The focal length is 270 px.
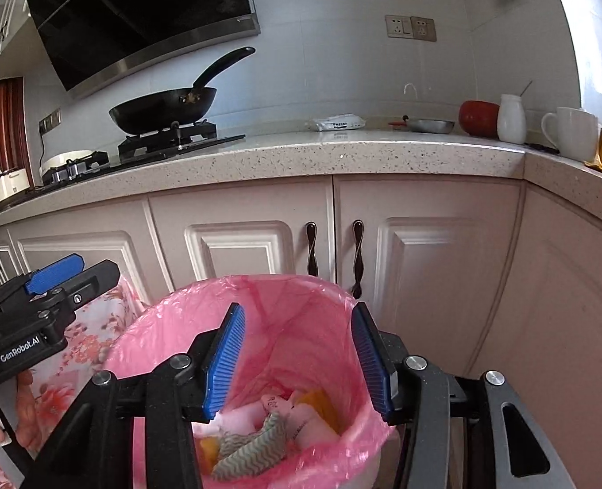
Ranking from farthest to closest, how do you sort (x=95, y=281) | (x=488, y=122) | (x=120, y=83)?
(x=120, y=83)
(x=488, y=122)
(x=95, y=281)

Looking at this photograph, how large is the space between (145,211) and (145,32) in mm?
739

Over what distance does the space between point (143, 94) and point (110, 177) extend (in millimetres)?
742

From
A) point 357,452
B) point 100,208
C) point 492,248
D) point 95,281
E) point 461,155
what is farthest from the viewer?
point 100,208

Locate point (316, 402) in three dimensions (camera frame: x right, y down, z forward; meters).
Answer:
(0.020, 0.199, 0.304)

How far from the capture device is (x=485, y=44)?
586mm

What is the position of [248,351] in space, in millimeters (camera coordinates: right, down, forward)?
(-67, 137, 328)

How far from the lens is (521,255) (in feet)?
1.059

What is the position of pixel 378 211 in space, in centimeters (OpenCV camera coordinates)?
(10.4, -4.4, 35.5)

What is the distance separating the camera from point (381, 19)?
0.637 meters

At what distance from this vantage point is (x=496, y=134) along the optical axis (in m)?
0.497

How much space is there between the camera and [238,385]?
338 mm

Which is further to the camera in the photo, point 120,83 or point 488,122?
point 120,83

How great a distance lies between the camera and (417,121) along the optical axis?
1.789 ft

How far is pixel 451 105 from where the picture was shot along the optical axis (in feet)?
2.394

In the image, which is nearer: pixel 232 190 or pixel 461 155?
pixel 461 155

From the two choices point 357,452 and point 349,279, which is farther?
point 349,279

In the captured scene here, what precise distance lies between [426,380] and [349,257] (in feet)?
1.065

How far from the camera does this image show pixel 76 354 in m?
0.260

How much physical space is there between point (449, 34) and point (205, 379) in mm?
1070

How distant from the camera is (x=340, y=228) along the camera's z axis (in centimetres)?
37.5

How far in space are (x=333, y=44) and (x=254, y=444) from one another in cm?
98.3

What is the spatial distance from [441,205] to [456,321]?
0.228 meters
